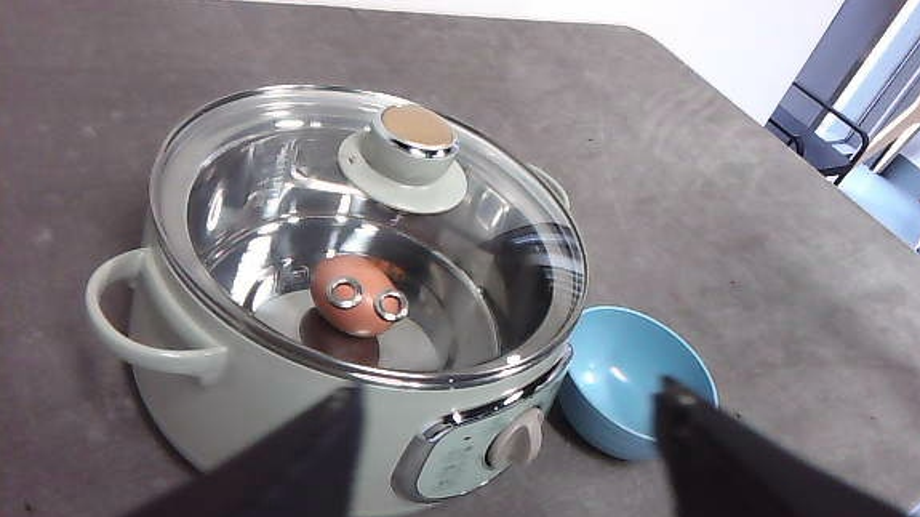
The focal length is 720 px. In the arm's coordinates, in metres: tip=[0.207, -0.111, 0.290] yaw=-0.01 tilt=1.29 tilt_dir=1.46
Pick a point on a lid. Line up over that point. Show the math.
Lid: at (274, 173)
Where the gripper would land: below the picture
Gap right in the picture ≈ -0.094 m
Gap up in the picture ≈ 0.296 m
Picture right, in the arm's axes = (cos(yaw), sin(yaw)) = (cos(-0.01), sin(-0.01)) = (1.000, -0.010)
Picture up, in the arm's axes = (-sin(yaw), cos(yaw)) = (0.010, 1.000)
Move = gap right * picture right + gap up * picture up = -0.094 * (1.000, -0.010) + 0.296 * (0.010, 1.000) = (-0.091, 0.297) m
Target = tip + move = (0.207, -0.111) + (-0.091, 0.297) = (0.116, 0.186) m
Distance to move = sqrt((-0.091)^2 + 0.297^2) = 0.311 m
Lined up to begin with (within 0.02 m)? 0.311 >= 0.02, so no
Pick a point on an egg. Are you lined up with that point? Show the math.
Egg: at (359, 295)
Where the gripper would land: below the picture
Gap right in the picture ≈ -0.026 m
Gap up in the picture ≈ 0.237 m
Picture right, in the arm's axes = (cos(yaw), sin(yaw)) = (cos(-0.01), sin(-0.01)) = (1.000, -0.010)
Picture up, in the arm's axes = (-sin(yaw), cos(yaw)) = (0.010, 1.000)
Move = gap right * picture right + gap up * picture up = -0.026 * (1.000, -0.010) + 0.237 * (0.010, 1.000) = (-0.024, 0.237) m
Target = tip + move = (0.207, -0.111) + (-0.024, 0.237) = (0.183, 0.126) m
Distance to move = sqrt((-0.024)^2 + 0.237^2) = 0.238 m
Lined up (within 0.02 m)? 0.238 >= 0.02, so no
